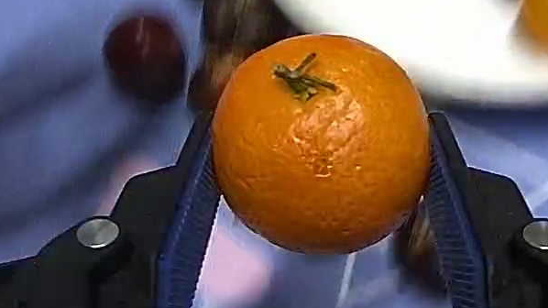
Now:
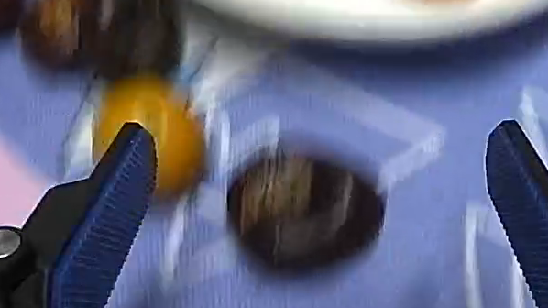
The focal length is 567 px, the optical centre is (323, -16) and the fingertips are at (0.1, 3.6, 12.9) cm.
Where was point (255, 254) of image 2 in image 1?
[424, 282]
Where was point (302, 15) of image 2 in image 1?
[443, 77]
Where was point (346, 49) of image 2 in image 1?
[482, 106]
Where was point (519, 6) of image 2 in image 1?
out of view
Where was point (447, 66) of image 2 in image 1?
out of view
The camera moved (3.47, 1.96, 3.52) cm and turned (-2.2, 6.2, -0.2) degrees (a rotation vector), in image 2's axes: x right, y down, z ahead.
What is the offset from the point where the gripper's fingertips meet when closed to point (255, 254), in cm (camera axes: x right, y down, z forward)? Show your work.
Match in image 1: (424, 282)
Lens distortion: too large to triangulate
Estimated depth: about 14.7 cm
Right of the camera: about -2.0 cm
Down from the camera: about 7.7 cm
From the fingertips = (right, down, depth) - fingertips = (-2.0, 7.7, 14.7) - (0.1, 3.6, 12.9) = (-2.1, 4.1, 1.8) cm
Would closing now pinch that exact spot? no
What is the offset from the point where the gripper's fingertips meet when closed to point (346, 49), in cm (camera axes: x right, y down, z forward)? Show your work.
Match in image 1: (482, 106)
Lens distortion: too large to triangulate
Estimated depth: about 21.5 cm
Right of the camera = (x - centre x) * depth / focal length = (346 - 323) * 21.5 / 567 = 0.9 cm
Down from the camera = (y - centre y) * depth / focal length = (49 - (-16)) * 21.5 / 567 = 2.5 cm
From the fingertips = (right, down, depth) - fingertips = (0.9, 2.5, 21.5) - (0.1, 3.6, 12.9) = (0.8, -1.1, 8.6) cm
Would closing now pinch that exact spot? no
